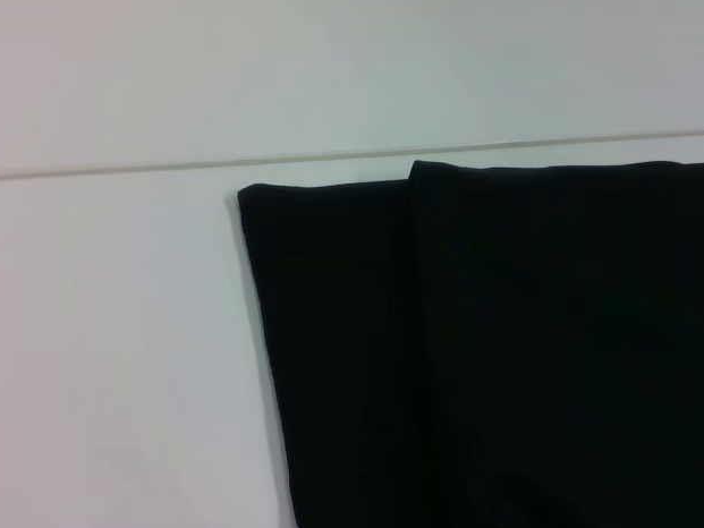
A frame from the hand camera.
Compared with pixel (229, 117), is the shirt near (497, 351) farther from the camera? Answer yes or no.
no

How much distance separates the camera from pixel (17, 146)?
29.2 cm

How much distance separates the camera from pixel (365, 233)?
29.6 cm

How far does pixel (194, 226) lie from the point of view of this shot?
28.4 cm

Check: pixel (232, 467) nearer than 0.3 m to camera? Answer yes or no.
yes

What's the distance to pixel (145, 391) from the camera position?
23.6 cm

